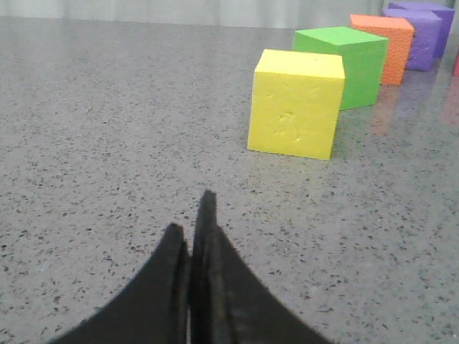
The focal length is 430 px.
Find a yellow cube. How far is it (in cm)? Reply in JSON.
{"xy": [298, 88], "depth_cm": 29.0}
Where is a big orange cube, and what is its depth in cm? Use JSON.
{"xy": [396, 30], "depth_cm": 43.4}
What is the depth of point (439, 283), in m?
0.204
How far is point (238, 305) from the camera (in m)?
0.077
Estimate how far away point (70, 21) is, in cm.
72.4
